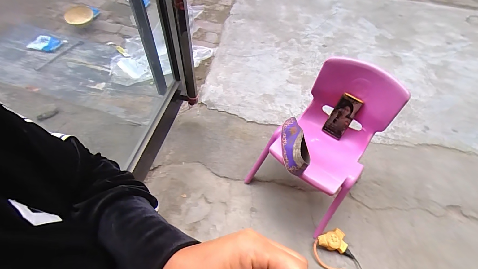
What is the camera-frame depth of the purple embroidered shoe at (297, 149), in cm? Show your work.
Edge pixels: (288, 118), (299, 176)
Physical size across the view ≈ 19.2 cm
Apparent size = √((299 − 288)² + (176 − 118)²) = 59 px
Focal length ≈ 240 px
Depth = focal length × physical size / apparent size = 240 × 19.2 / 59 = 78.1 cm
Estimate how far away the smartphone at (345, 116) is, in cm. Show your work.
Edge pixels: (354, 96), (330, 135)
Physical size across the view ≈ 16.3 cm
Apparent size = √((354 − 330)² + (135 − 96)²) = 46 px
Depth = focal length × physical size / apparent size = 240 × 16.3 / 46 = 85.0 cm
